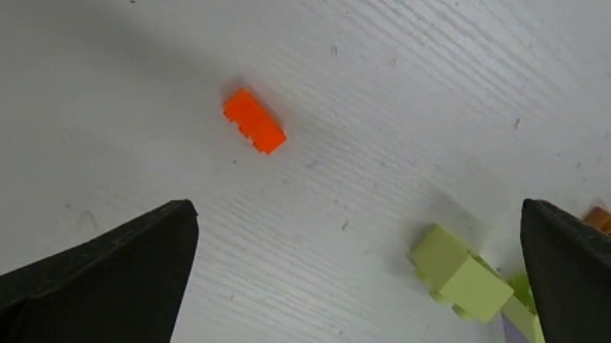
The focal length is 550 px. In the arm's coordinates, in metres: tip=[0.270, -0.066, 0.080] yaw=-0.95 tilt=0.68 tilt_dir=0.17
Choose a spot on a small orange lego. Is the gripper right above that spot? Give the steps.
Small orange lego: at (242, 108)
Going straight down, the gripper lands at: (301, 144)
Offset right in the image: about -0.022 m
Offset up in the image: about 0.018 m
Image right, in the arm's axes = (cos(yaw), sin(yaw)) = (cos(-0.95), sin(-0.95)) = (0.582, -0.813)
Image up, in the arm's axes = (-sin(yaw), cos(yaw)) = (0.813, 0.582)
Move = offset right * image right + offset up * image up = -0.022 * (0.582, -0.813) + 0.018 * (0.813, 0.582) = (0.002, 0.028) m
Goal = tip + move = (0.270, -0.066) + (0.002, 0.028) = (0.272, -0.038) m
Length of the move = sqrt(0.002^2 + 0.028^2) = 0.028 m
Lined up (within 0.02 m)? 0.028 >= 0.02, so no
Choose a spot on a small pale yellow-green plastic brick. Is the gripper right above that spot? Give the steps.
Small pale yellow-green plastic brick: at (460, 280)
Going straight down, the gripper lands at: (301, 144)
Offset right in the image: about 0.057 m
Offset up in the image: about -0.054 m
Image right, in the arm's axes = (cos(yaw), sin(yaw)) = (cos(-0.95), sin(-0.95)) = (0.582, -0.813)
Image up, in the arm's axes = (-sin(yaw), cos(yaw)) = (0.813, 0.582)
Move = offset right * image right + offset up * image up = 0.057 * (0.582, -0.813) + (-0.054) * (0.813, 0.582) = (-0.011, -0.078) m
Goal = tip + move = (0.270, -0.066) + (-0.011, -0.078) = (0.259, -0.144) m
Length of the move = sqrt((-0.011)^2 + (-0.078)^2) = 0.079 m
Lined up (within 0.02 m)? 0.079 >= 0.02, so no
